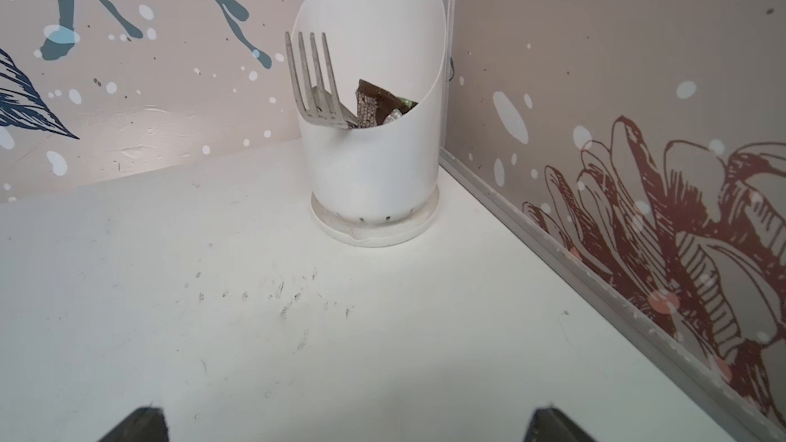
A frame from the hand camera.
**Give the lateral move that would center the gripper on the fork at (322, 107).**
left 0.7 in

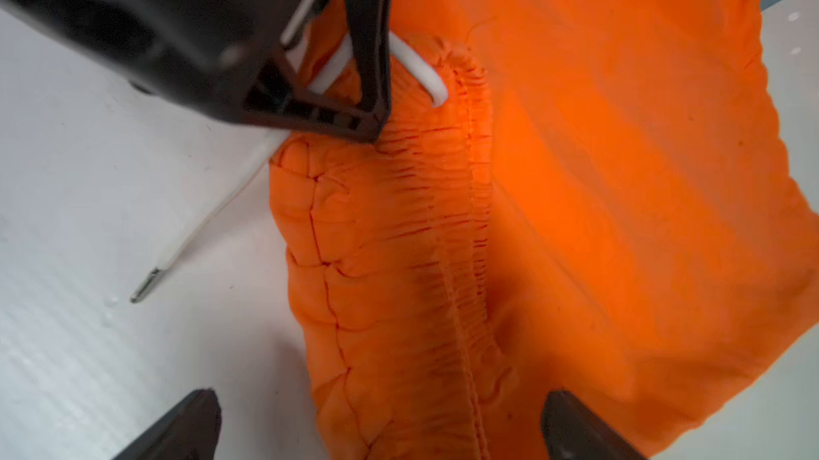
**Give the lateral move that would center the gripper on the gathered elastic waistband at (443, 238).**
right 0.9 in

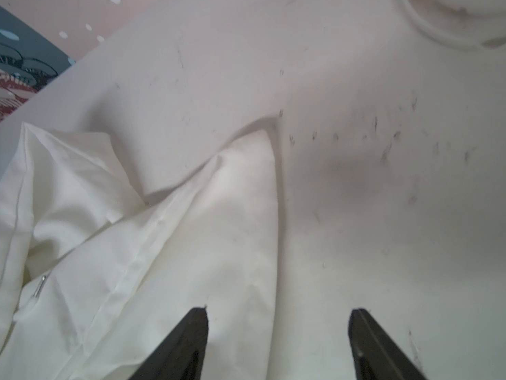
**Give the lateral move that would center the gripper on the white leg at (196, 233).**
left 2.5 in

